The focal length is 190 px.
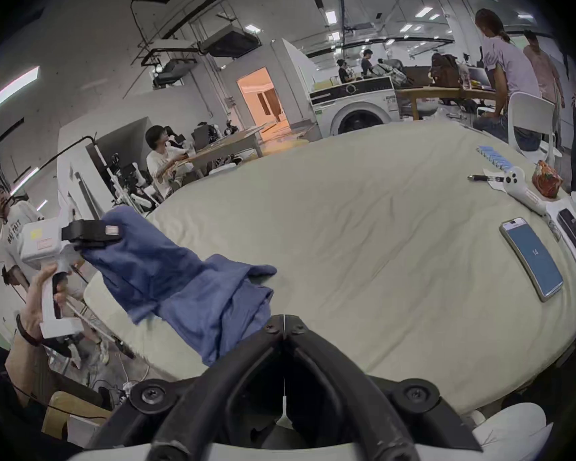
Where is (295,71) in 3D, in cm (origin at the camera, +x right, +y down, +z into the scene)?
(26.7, -483.2, 450.2)

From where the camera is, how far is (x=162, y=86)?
12.785 ft

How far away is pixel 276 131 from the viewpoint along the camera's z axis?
236.52 inches

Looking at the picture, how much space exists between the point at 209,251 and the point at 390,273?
38.0cm

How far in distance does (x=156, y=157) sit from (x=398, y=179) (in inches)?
82.50

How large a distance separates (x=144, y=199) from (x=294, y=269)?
3.223 metres

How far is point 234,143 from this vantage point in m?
1.190

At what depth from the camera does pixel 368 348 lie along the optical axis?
167mm

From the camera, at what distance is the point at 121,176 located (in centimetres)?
223.1

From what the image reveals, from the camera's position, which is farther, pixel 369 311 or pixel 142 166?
pixel 142 166

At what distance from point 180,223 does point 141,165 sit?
5.542m

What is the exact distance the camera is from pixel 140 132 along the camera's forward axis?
3.728 meters

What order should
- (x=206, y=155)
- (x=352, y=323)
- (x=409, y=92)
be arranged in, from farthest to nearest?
(x=206, y=155)
(x=409, y=92)
(x=352, y=323)

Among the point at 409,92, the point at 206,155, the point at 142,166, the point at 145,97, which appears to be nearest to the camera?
the point at 409,92

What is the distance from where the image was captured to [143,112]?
3.343 metres

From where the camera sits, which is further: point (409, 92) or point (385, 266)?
point (409, 92)

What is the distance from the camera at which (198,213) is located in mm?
675

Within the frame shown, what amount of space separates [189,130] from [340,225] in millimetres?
6040

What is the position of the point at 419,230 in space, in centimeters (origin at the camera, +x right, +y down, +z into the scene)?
(21.1, -0.1, 26.0)

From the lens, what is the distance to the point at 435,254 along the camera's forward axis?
0.216 metres

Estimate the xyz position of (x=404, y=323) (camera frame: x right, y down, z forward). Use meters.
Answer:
(0.131, 0.102, 0.171)

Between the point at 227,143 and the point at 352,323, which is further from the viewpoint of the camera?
the point at 227,143

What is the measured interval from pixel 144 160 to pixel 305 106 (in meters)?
5.162
